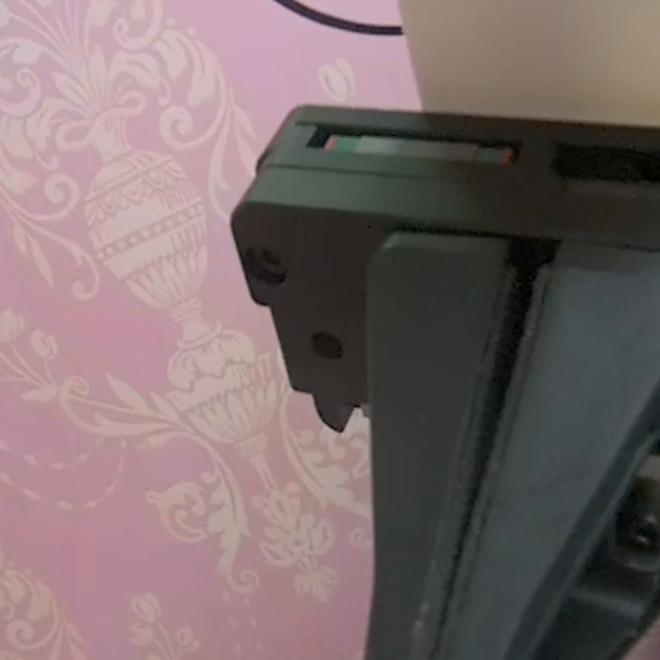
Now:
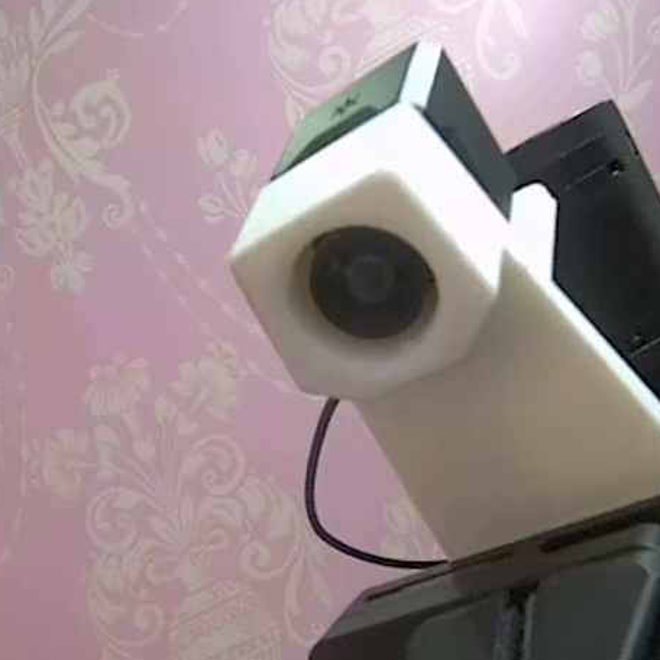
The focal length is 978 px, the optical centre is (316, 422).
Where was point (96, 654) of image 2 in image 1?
[6, 227]
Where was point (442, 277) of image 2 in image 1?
moved
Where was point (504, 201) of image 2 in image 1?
moved
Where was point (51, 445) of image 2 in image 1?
out of view
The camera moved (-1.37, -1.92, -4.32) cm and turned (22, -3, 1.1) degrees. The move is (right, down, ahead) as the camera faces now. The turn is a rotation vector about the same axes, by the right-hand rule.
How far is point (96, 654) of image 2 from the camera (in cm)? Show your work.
Match in image 1: (6, 227)
Lens distortion: small, but non-square pixels can throw off triangulation
Depth by eye ≈ 70.8 cm
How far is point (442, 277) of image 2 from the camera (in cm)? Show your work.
Match in image 1: it moved, so can't triangulate
Depth by eye ≈ 15.0 cm
